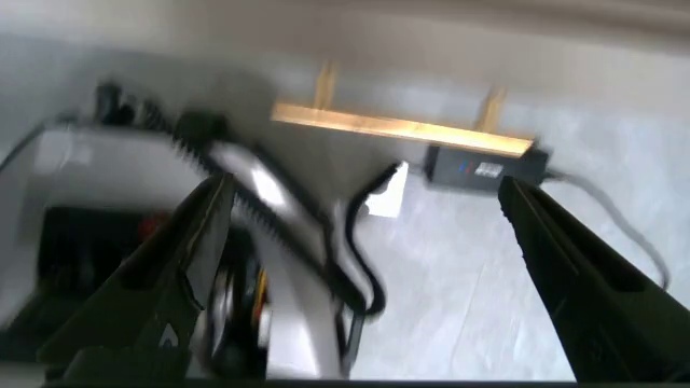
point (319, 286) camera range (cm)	52.4
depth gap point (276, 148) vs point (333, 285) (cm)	18.2
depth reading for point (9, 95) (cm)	64.3
